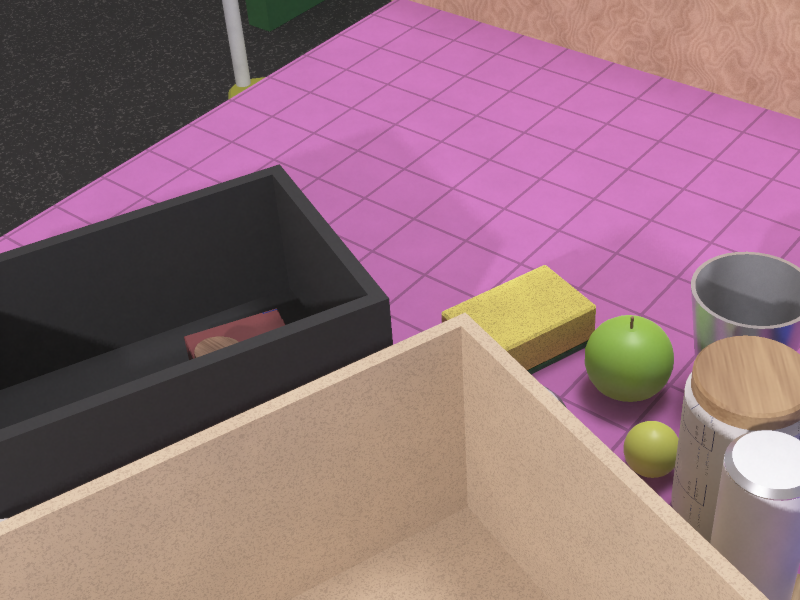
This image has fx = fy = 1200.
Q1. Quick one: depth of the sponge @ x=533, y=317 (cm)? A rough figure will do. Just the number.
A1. 93

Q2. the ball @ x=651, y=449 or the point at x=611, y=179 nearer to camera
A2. ball @ x=651, y=449

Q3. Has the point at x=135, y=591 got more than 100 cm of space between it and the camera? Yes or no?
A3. No.

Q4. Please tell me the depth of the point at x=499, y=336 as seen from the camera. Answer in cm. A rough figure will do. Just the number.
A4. 92

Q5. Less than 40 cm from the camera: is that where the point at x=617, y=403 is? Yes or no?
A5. No.

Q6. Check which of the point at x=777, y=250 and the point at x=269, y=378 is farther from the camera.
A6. point at x=777, y=250

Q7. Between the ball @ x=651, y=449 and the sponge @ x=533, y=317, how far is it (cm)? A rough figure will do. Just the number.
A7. 16

